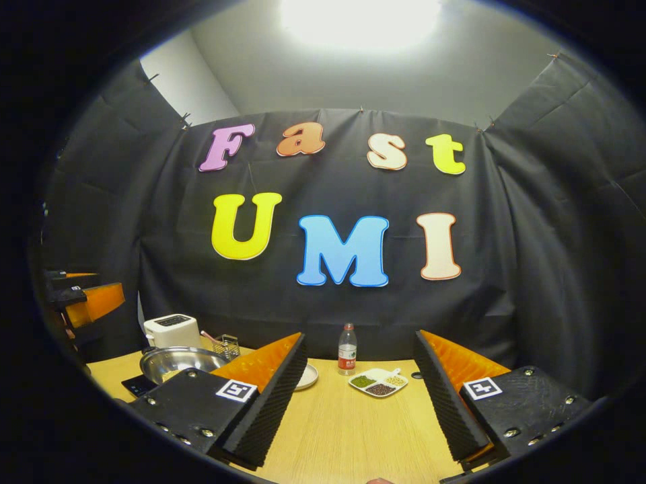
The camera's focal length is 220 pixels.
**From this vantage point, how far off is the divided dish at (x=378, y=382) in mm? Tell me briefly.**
Somewhere near 520 millimetres.

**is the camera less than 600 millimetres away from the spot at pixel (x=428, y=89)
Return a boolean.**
false

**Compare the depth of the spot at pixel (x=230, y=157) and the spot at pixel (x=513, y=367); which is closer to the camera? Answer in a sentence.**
The spot at pixel (x=513, y=367) is closer.

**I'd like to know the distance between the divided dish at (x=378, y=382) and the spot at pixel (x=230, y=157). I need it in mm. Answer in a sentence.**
My estimate is 1273 millimetres.

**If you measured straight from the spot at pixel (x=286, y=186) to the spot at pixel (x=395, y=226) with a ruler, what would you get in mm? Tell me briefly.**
Just about 492 millimetres.

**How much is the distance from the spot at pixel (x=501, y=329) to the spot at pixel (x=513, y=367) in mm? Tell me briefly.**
~231 millimetres

